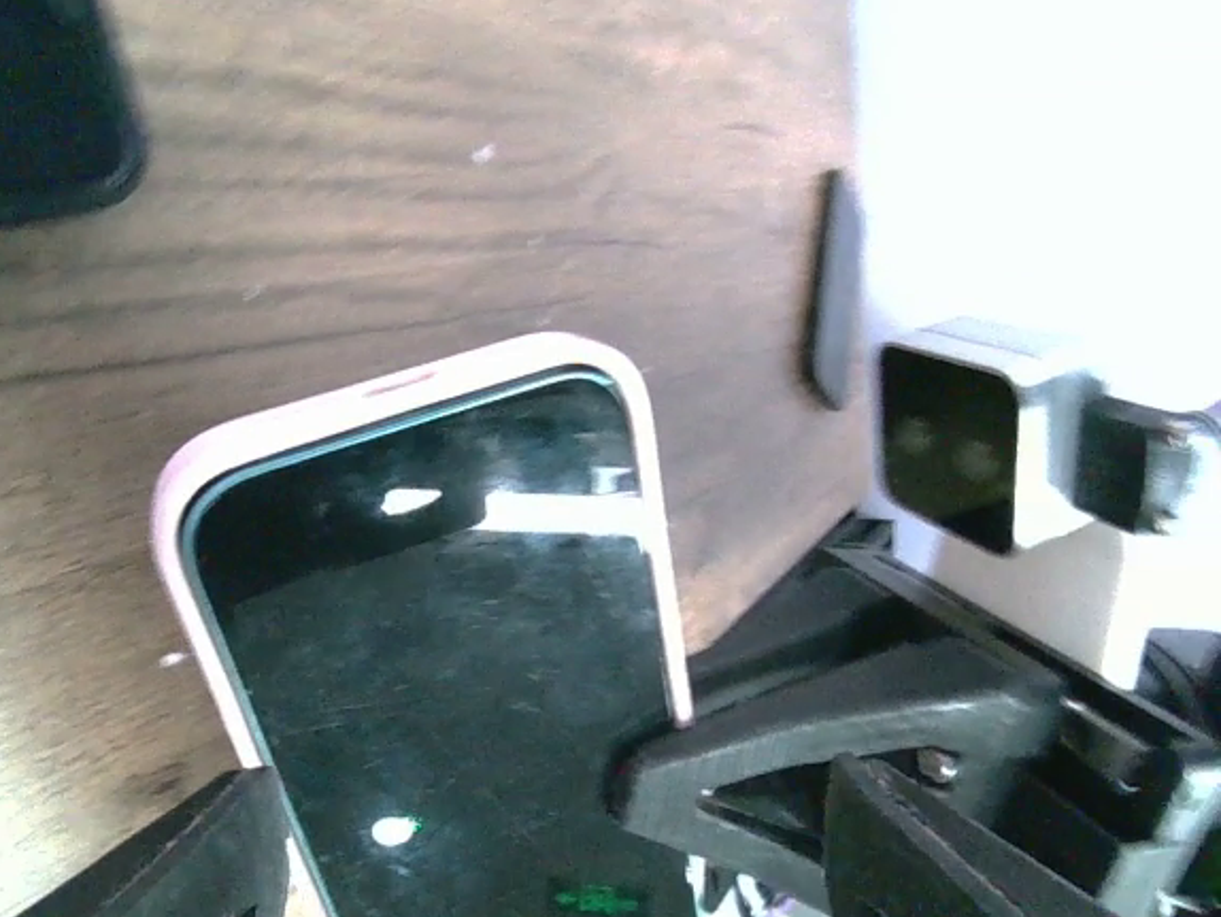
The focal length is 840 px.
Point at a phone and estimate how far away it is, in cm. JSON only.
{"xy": [415, 564], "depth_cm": 12.5}
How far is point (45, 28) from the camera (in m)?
0.147
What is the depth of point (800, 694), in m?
0.166
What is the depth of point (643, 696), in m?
0.153
